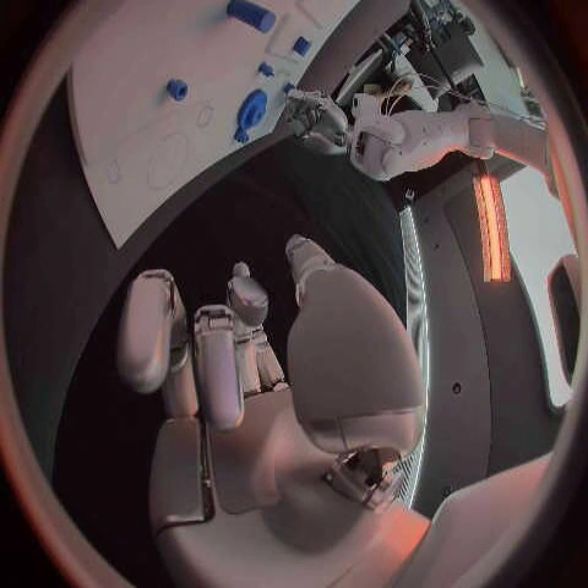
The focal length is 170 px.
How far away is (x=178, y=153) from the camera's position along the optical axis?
5.83 inches

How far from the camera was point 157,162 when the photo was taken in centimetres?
12.6

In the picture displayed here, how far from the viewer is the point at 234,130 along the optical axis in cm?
21.8

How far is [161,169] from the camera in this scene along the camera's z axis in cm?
13.9

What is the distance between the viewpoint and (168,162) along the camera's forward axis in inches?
5.61

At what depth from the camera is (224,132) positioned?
20.1 cm

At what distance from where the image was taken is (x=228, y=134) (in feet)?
0.69
